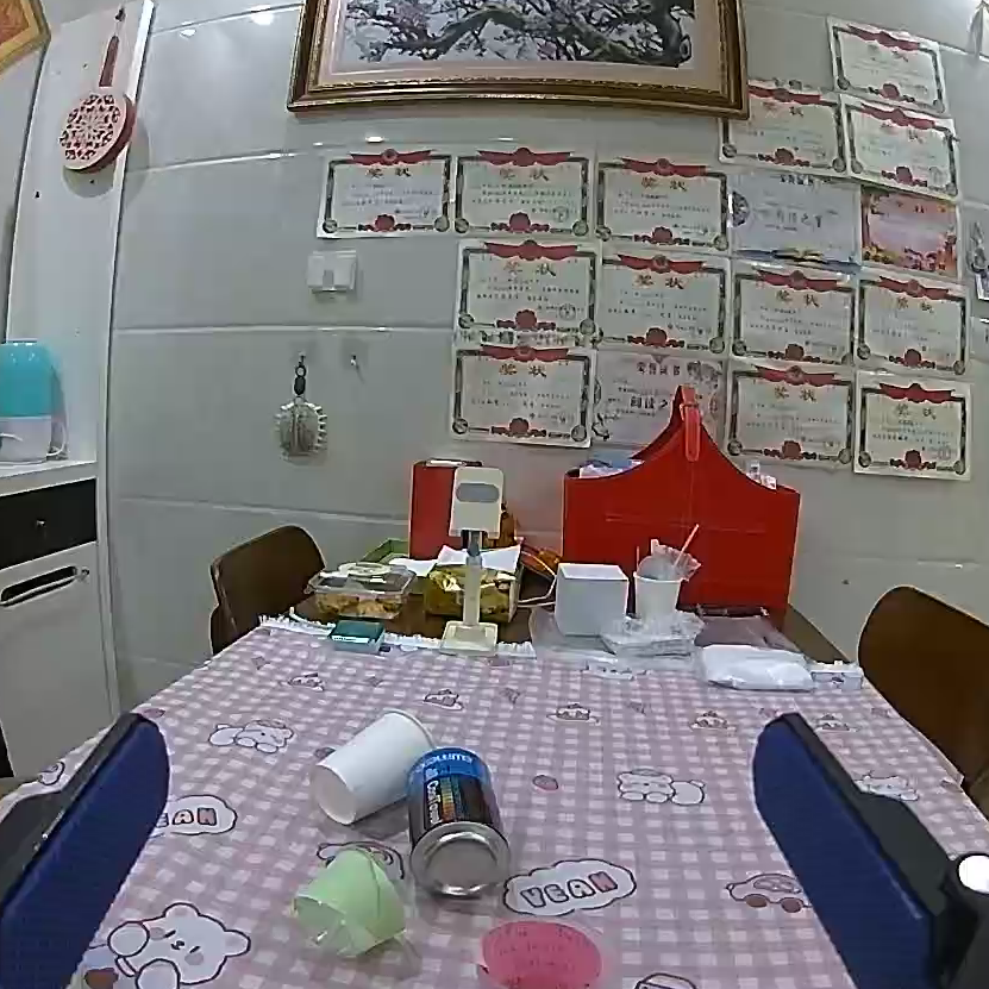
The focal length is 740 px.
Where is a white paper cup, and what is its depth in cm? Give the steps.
Position in the image: (369, 767)
Edge pixels: (350, 738), (397, 803)
Span in the image = sqrt((397 - 350)^2 + (803 - 738)^2) = 80 px
Real span ≈ 6.3 cm
Distance from the camera = focal length * real span / span in the image = 740 * 6.3 / 80 = 58.3 cm
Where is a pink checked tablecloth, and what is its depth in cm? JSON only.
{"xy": [700, 761], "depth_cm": 65.4}
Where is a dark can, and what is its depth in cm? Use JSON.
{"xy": [458, 820], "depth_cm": 44.2}
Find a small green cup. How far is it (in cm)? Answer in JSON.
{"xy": [351, 901], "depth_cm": 37.4}
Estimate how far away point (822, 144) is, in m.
1.249
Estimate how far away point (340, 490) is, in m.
1.531
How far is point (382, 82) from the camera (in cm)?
138.1
